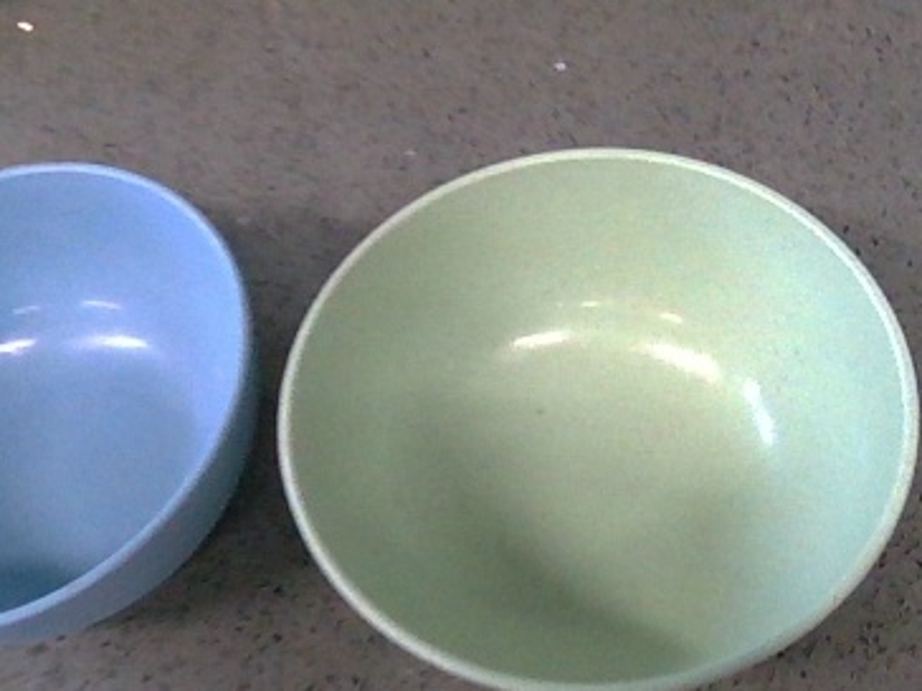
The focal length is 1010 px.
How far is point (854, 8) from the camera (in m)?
0.319
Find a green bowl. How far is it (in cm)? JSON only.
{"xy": [599, 431], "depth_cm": 27.0}
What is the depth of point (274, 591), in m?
0.271
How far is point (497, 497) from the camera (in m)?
0.271
